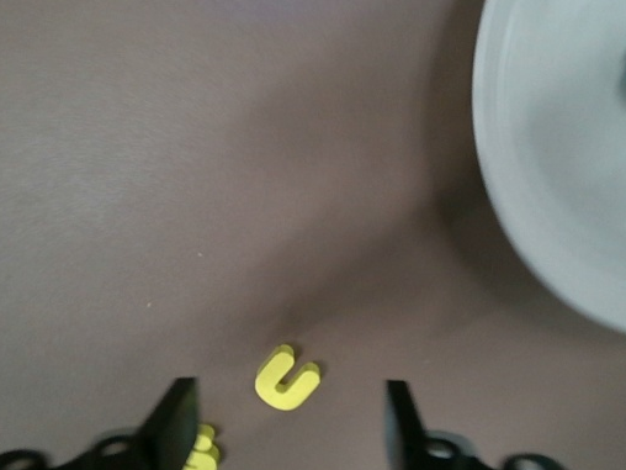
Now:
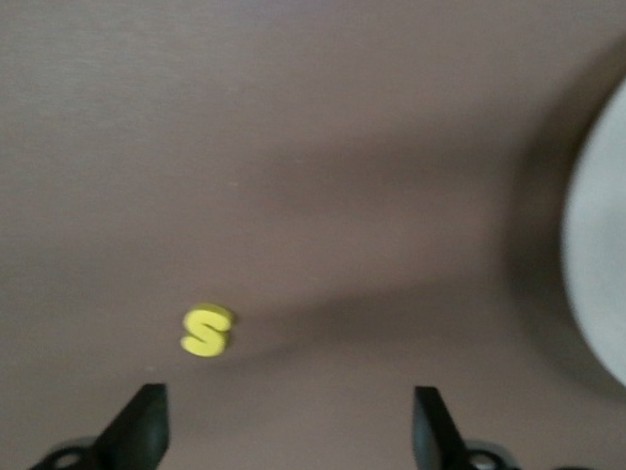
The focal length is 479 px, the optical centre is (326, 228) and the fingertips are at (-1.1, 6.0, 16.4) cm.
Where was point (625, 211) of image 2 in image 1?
[547, 127]
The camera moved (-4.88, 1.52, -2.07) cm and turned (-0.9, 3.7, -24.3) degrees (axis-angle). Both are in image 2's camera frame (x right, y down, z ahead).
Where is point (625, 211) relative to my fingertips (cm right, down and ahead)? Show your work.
Same point in image 1: (547, 127)
Lens distortion: small
Corrected for the turn = (547, 127) rotated by (0.9, -3.7, 24.3) degrees = (534, 213)
Shift in x = 534 - 625 = -91 px
Pixels from centre = 534 - 326 = 208 px
Depth = (focal length · move right - pixels from centre · move ahead) / shift = (479 · (-4.88) - 208 · (-2.07)) / (-91) = (-2337.52 - (-430.56)) / (-91) = -1906.96 / (-91) = 21.0 cm
Right of the camera ≈ 13.3 cm
Down from the camera ≈ -0.8 cm
From the fingertips = (right, down, depth) - fingertips = (13.3, -0.8, 21.0) - (-1.1, 6.0, 16.4) = (14.4, -6.8, 4.6) cm
Between the fingers? no
